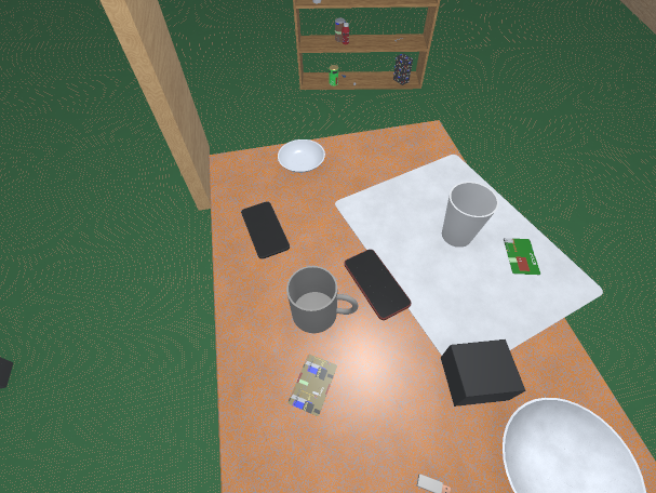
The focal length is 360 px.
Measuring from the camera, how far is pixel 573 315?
156.8 cm

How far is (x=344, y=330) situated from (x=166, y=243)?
4.737 ft

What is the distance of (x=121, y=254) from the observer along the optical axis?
1776 millimetres

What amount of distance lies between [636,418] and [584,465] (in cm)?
115.8

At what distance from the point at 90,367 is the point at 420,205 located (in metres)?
1.466

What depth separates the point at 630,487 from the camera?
0.485 m

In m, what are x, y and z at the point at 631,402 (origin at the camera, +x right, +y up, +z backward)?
(1.142, -0.587, -1.366)

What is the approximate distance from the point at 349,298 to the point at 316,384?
15.1 cm

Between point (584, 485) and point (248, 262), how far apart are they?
64.3 cm

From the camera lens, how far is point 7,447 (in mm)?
1302

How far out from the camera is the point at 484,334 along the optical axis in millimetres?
638

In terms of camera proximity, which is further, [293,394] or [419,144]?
[419,144]

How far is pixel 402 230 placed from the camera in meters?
0.771

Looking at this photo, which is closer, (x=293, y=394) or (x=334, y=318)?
(x=293, y=394)

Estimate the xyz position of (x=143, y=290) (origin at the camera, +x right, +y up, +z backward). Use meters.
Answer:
(-0.854, -0.202, -1.661)

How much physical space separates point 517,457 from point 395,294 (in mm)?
302

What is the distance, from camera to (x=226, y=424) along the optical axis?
0.562 metres

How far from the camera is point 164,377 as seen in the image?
1.436m

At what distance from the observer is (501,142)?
2.217m

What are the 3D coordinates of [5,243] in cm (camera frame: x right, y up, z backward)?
(-163.7, 1.4, -182.3)
